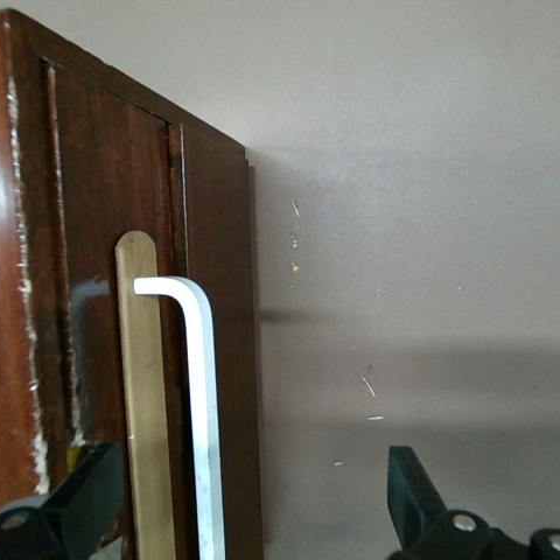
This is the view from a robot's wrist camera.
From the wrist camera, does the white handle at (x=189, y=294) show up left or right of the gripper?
left
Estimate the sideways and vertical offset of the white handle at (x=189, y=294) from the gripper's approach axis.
3.0 cm to the left and 5.6 cm up
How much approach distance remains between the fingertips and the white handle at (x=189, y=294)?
3.2 cm
